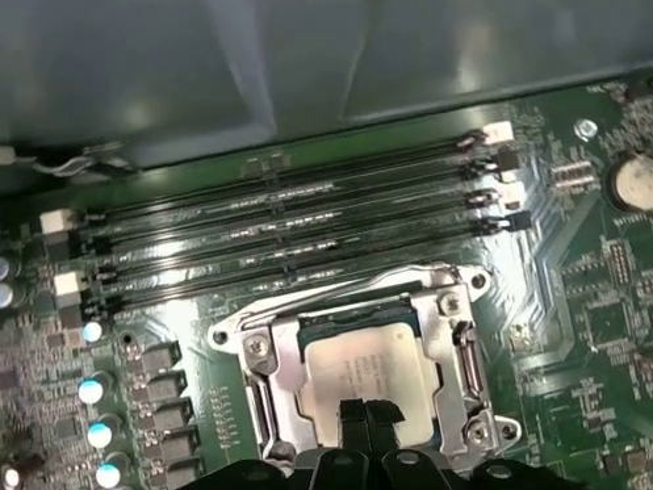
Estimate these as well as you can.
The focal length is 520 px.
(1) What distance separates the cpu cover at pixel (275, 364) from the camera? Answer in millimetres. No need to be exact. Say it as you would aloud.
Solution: One hundred eighty-three millimetres.
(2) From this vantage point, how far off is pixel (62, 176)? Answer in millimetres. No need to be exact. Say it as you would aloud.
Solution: One hundred seventy-one millimetres.
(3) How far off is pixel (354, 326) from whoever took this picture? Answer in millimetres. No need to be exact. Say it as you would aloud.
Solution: One hundred eighty-one millimetres.
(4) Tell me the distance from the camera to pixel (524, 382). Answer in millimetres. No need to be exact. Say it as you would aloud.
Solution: One hundred ninety-one millimetres.
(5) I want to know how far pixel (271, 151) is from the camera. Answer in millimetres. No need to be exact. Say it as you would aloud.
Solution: One hundred eighty-four millimetres.
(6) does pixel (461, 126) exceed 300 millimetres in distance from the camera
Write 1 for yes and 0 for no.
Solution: 0
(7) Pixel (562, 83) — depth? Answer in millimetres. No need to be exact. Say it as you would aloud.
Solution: One hundred eighty-five millimetres.
